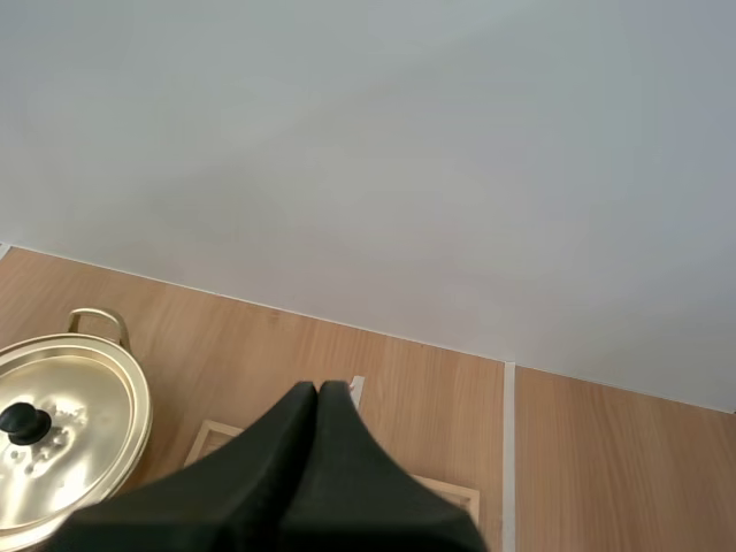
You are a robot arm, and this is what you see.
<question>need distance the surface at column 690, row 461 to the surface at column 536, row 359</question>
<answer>0.182 m</answer>
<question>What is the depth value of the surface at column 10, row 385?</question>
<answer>0.368 m</answer>
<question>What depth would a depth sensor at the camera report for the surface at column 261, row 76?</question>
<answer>0.292 m</answer>
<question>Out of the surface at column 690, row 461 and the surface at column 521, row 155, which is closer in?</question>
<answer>the surface at column 521, row 155</answer>
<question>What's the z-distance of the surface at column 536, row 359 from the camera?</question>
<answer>0.491 m</answer>
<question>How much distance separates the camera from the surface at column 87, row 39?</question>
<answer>0.295 m</answer>
